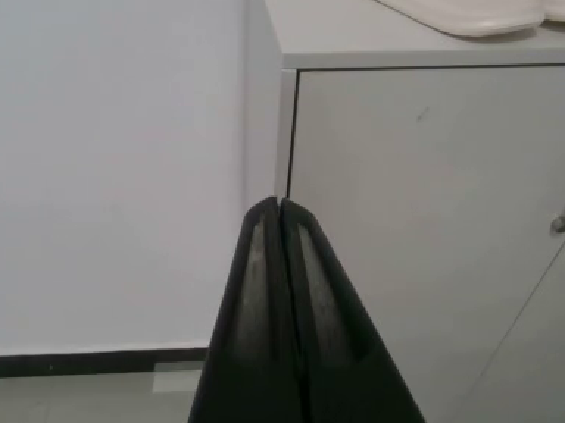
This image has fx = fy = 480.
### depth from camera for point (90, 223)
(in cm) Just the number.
58.1

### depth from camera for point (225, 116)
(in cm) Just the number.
52.0

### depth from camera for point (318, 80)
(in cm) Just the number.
25.6

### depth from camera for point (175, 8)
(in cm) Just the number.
45.6

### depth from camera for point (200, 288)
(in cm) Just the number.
67.7

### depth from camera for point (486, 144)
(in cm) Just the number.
30.3

